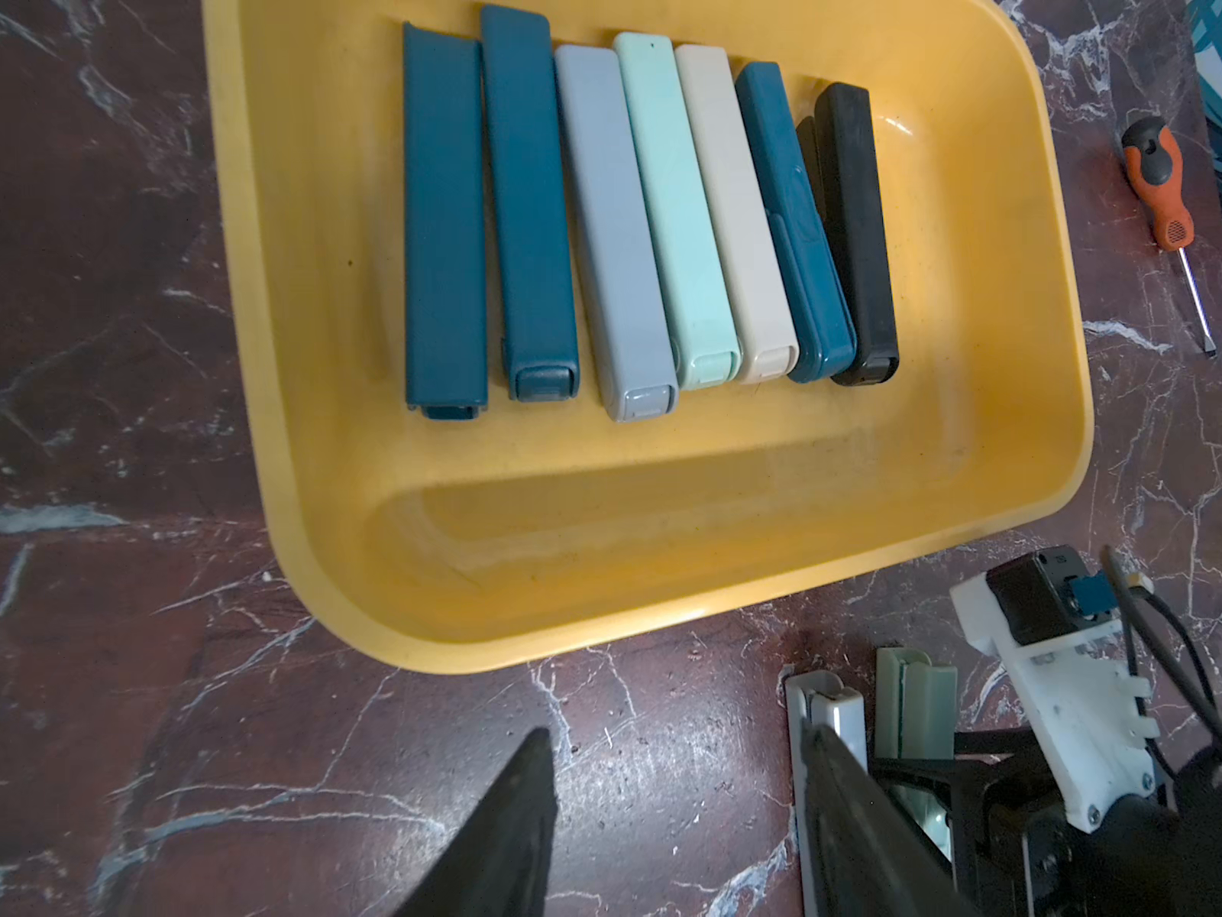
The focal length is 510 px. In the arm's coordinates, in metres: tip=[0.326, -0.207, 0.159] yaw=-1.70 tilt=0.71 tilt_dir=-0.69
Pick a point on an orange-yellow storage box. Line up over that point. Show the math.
Orange-yellow storage box: pixel (504, 643)
Spot straight below the gripper: (585, 657)
Error right in the picture ≈ -0.024 m
Error up in the picture ≈ 0.006 m
Picture right, in the arm's axes = (cos(yaw), sin(yaw)) = (cos(-1.70), sin(-1.70)) = (-0.129, -0.992)
Picture up, in the arm's axes = (-sin(yaw), cos(yaw)) = (0.992, -0.129)
Move = error right * picture right + error up * picture up = -0.024 * (-0.129, -0.992) + 0.006 * (0.992, -0.129) = (0.009, 0.023) m
Goal = tip + move = (0.326, -0.207) + (0.009, 0.023) = (0.335, -0.184) m
Length of the move = sqrt(0.009^2 + 0.023^2) = 0.025 m
Lined up before the move (within 0.02 m)? 0.025 >= 0.02, so no
